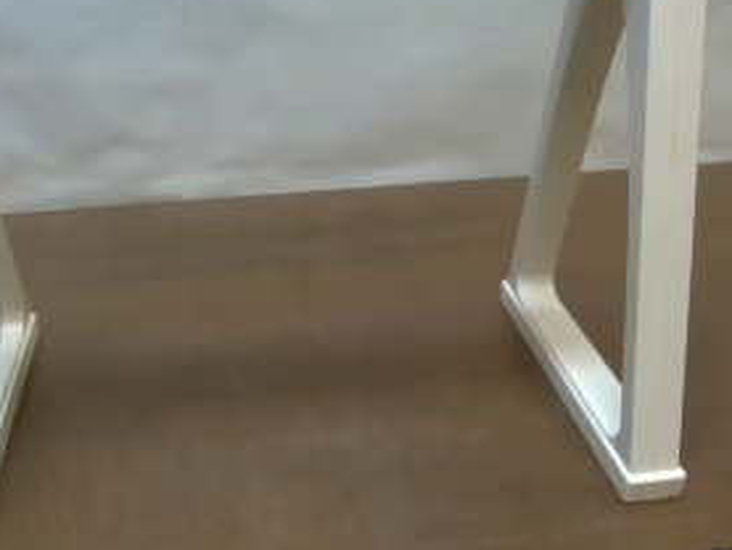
is the camera less than 40 in away from the point at (400, 302)
Yes or no? yes
For this image, determine the depth of the point at (630, 38). In inches, please. Just the number. 13.0
Roughly how far is the point at (376, 33) from the point at (400, 302) in the actual scene? In inches, please. Just the number. 8.2
Is the point at (14, 522) further away from the camera than the point at (225, 215)? Yes or no? no
Estimate how far from the lens the point at (72, 43) is. In inches, please. Just the number. 22.2
How far into the scene is the point at (693, 384), counting from the camera? In inches, please. Just the number. 17.2
